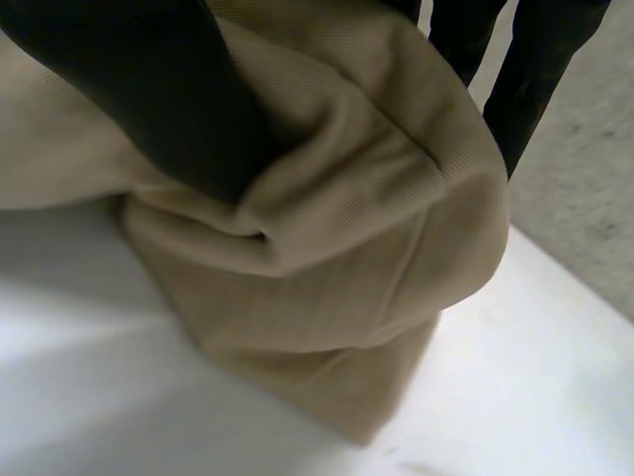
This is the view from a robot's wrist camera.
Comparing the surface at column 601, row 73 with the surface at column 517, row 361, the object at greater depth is the surface at column 601, row 73.
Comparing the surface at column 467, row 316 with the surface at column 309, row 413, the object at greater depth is the surface at column 467, row 316.
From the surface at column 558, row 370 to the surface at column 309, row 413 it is 0.225 metres.
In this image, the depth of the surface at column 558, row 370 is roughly 0.311 metres.
